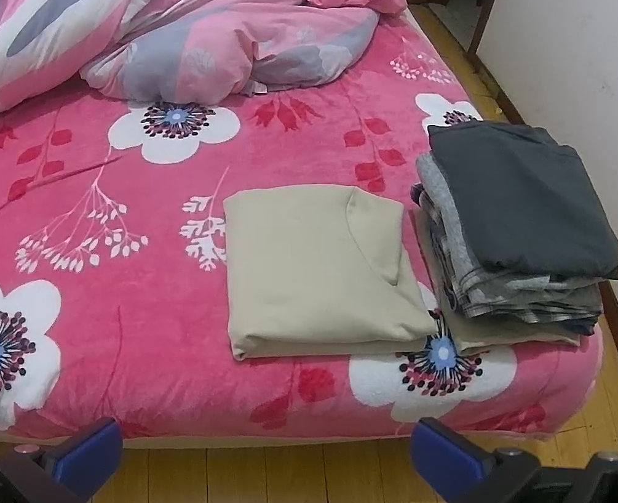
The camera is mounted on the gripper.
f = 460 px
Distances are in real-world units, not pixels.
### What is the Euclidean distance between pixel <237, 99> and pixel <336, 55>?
roughly 236 mm

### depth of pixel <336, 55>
roughly 915 mm

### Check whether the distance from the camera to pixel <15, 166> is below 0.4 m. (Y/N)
N

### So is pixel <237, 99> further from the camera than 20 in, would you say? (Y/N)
Y

